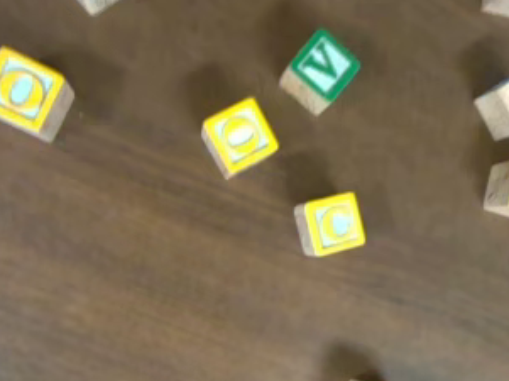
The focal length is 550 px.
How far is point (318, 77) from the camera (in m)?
0.299
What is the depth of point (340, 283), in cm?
34.0
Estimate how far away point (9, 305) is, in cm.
29.0
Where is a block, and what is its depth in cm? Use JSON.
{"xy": [26, 92], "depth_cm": 26.1}
